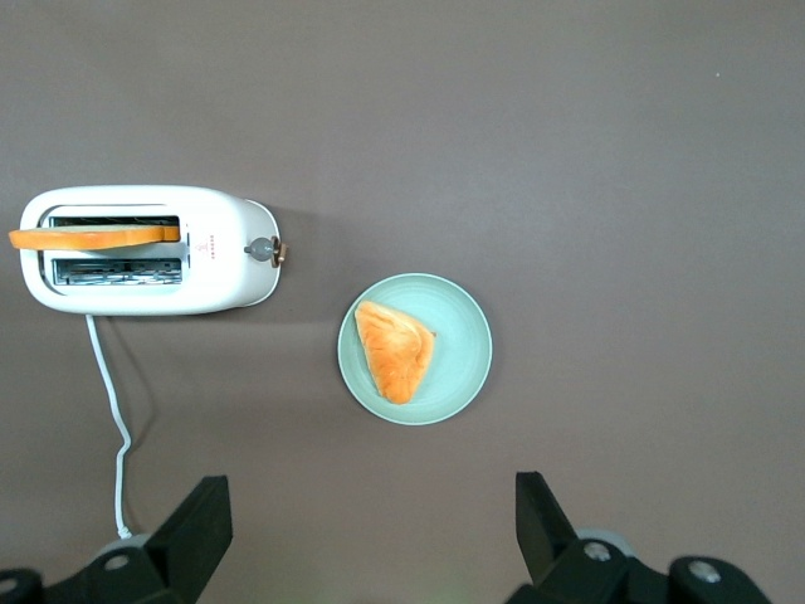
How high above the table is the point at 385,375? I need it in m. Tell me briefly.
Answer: Its height is 0.038 m.
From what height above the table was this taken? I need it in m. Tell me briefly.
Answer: It's 0.644 m up.
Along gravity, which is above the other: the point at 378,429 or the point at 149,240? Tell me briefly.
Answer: It's the point at 149,240.
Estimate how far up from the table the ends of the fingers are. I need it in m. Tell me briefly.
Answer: The tips are 0.494 m up.
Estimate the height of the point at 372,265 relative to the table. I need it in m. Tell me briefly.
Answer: It's 0.000 m up.
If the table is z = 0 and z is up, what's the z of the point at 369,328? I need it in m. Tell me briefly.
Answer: Its height is 0.042 m.
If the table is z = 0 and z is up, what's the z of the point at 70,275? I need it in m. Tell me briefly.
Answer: Its height is 0.150 m.
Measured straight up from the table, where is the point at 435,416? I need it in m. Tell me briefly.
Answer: Its height is 0.016 m.
